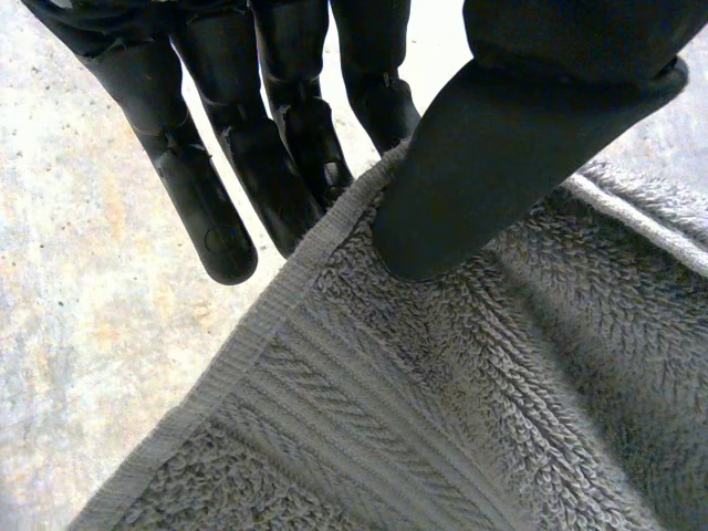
Q1. The spot at (181, 262): less than 100 cm from camera?
A1. Yes

Q2. How much is the distance from the spot at (224, 288) to the spot at (181, 262)?
A2. About 8 cm.

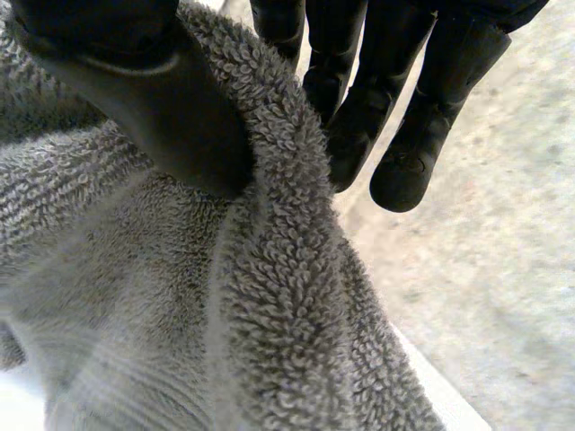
Q3. The spot at (485, 105): less than 100 cm from camera?
A3. Yes

Q4. How much is the distance from the spot at (551, 55) to the spot at (485, 105)?
A4. About 10 cm.

